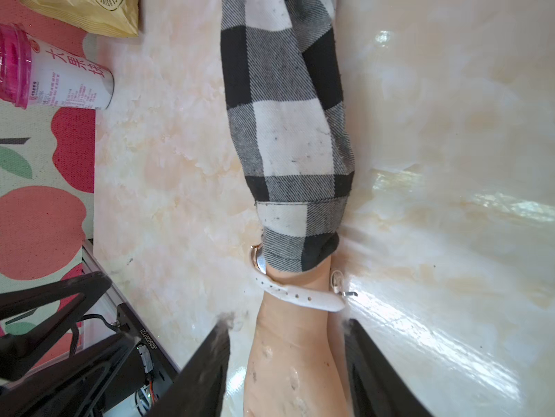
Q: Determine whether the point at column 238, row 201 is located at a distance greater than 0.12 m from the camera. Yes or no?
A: Yes
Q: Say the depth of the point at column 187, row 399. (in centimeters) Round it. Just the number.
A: 6
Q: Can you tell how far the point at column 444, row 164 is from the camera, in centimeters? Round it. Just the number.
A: 13
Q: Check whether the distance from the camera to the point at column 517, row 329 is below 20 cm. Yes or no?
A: Yes
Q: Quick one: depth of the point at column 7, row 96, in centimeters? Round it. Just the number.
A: 30
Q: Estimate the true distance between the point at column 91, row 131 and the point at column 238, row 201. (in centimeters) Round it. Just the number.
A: 46
